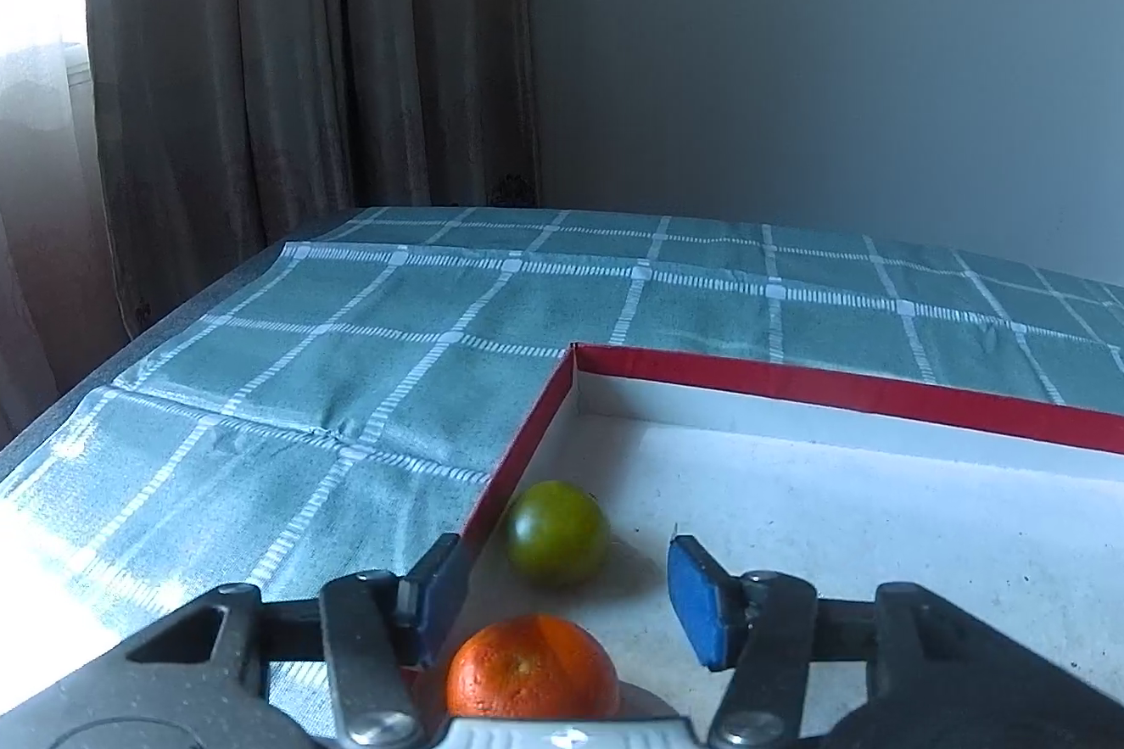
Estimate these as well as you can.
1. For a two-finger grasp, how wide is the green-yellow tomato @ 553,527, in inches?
Maybe 1.3 inches.
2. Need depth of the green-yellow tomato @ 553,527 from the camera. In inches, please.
Looks like 7.5 inches.
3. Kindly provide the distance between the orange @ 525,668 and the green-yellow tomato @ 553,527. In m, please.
Approximately 0.054 meters.
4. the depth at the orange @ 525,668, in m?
I'd estimate 0.144 meters.
